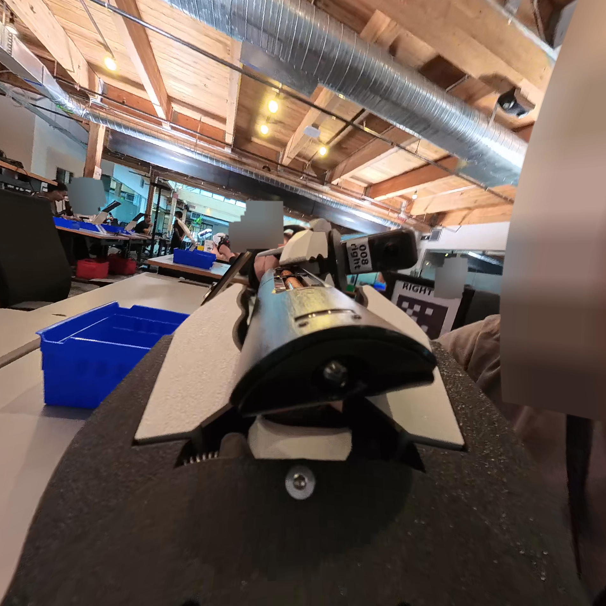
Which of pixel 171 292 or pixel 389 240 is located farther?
pixel 171 292

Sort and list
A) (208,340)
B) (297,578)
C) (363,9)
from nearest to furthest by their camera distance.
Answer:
(297,578)
(208,340)
(363,9)

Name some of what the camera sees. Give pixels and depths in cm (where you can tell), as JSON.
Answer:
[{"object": "copper-coloured battery", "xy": [292, 282]}, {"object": "black remote", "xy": [314, 327], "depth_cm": 5.8}, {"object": "blue bin", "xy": [97, 354], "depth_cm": 33.0}]

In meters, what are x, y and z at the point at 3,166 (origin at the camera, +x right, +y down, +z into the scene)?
(-2.087, -0.942, 1.780)

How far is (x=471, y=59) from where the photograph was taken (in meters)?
2.07

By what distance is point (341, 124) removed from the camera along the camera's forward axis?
4.09m

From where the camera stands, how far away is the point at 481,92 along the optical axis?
104.35 inches

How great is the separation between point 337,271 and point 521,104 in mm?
3163

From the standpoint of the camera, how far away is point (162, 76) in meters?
4.26

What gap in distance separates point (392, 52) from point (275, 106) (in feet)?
6.18

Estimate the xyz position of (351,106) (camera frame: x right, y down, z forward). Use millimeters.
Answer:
(660, -2681, 3518)

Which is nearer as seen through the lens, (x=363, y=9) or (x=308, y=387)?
(x=308, y=387)

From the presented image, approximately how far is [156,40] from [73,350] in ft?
16.73

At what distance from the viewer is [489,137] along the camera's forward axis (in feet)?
8.65

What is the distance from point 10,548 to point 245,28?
2.86 meters

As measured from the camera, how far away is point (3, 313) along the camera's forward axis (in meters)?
0.56

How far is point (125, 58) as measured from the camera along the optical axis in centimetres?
398.8

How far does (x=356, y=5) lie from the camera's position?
243.9cm
